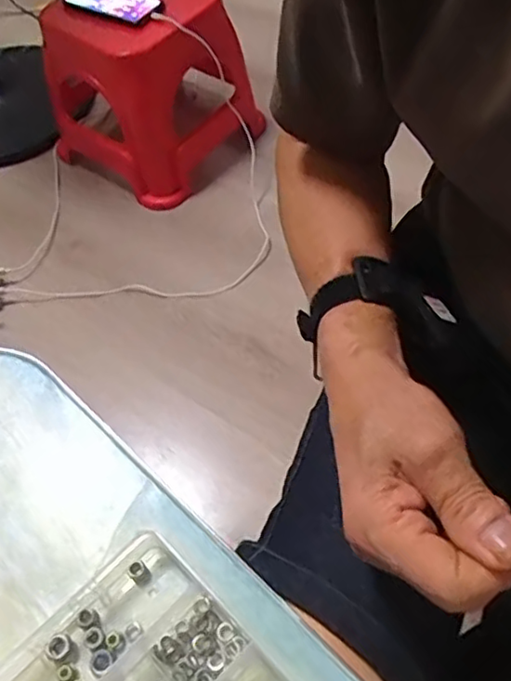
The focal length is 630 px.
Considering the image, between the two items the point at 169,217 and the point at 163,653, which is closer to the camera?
the point at 163,653

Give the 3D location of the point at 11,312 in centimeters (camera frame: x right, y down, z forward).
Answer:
(-39.3, -4.5, 101.4)

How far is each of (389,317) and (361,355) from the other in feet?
0.13

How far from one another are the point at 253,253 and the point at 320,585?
0.77 m

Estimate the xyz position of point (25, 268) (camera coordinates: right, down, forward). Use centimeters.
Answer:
(-38.5, -12.0, 105.3)

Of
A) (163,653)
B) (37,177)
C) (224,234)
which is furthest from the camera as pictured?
(37,177)

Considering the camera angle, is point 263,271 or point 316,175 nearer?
point 316,175

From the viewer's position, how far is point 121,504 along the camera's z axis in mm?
292

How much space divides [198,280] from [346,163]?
65.4 cm

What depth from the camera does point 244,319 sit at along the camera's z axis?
3.203 ft

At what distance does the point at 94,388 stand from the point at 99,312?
0.483ft

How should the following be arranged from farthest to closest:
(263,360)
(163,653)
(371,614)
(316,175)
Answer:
(263,360) > (316,175) > (371,614) > (163,653)

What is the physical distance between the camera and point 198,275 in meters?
1.03

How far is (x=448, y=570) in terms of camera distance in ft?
0.81

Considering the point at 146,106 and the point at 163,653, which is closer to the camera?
the point at 163,653

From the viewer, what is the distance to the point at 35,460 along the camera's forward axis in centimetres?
31.0

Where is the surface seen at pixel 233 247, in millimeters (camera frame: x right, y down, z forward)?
(-37, -155, 1050)

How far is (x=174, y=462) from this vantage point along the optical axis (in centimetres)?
84.5

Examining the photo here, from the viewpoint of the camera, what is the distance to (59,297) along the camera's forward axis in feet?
3.38

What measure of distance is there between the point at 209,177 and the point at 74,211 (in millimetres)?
247

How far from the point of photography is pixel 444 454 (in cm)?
26.1

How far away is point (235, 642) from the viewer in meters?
0.25

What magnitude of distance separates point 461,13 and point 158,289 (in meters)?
0.83
